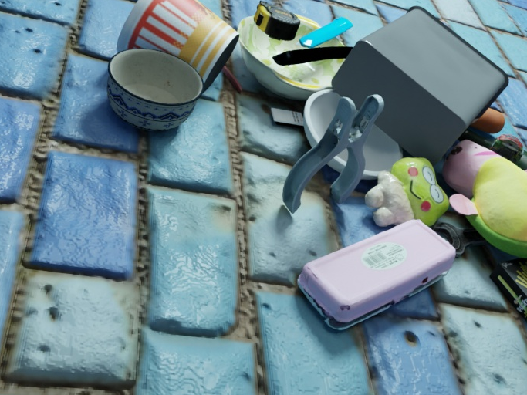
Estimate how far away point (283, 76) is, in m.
1.02
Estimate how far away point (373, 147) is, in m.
0.93
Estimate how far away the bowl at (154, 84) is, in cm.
86.3
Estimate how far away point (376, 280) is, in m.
0.76
